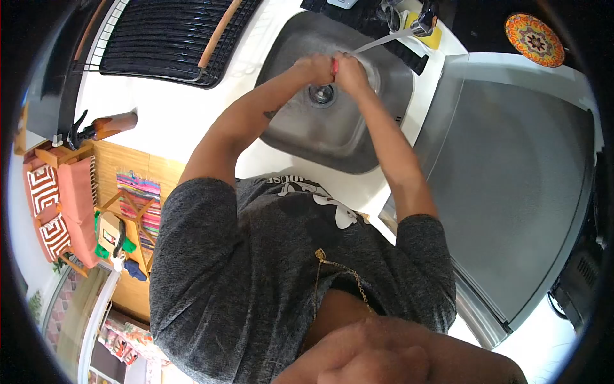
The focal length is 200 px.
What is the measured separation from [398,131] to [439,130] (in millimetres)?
275

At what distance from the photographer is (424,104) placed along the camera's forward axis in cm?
44.8

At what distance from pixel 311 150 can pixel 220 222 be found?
1.586ft

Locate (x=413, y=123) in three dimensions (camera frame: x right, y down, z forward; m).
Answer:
(0.294, -0.205, 0.471)

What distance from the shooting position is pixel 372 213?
558 millimetres

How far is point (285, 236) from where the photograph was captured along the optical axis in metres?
0.21

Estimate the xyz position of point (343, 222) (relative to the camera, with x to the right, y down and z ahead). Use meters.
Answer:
(0.046, 0.034, 0.255)

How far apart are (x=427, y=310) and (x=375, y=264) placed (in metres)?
0.09

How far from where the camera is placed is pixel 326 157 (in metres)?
0.61

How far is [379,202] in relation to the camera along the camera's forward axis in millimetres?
558

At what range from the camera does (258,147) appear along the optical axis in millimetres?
427

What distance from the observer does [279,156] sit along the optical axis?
44.5 cm

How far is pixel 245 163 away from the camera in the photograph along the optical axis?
17.07 inches

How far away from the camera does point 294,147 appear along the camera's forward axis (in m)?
0.60

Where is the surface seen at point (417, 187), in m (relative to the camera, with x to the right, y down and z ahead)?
(0.186, -0.016, 0.302)
